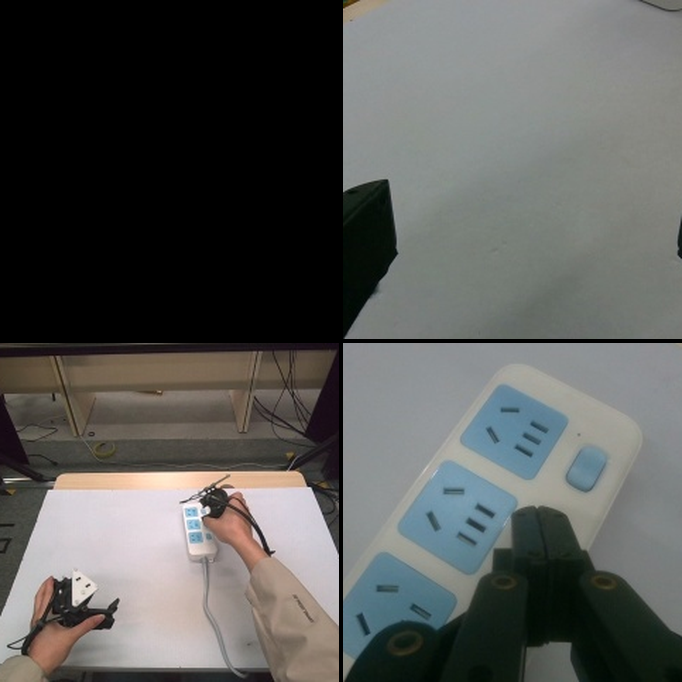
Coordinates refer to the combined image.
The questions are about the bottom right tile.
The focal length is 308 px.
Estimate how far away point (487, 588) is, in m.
0.07
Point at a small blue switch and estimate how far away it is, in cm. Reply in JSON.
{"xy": [586, 467], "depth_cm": 12.4}
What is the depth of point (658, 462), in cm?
16.0
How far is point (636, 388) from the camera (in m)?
0.17
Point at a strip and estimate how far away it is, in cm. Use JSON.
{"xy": [492, 514], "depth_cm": 11.8}
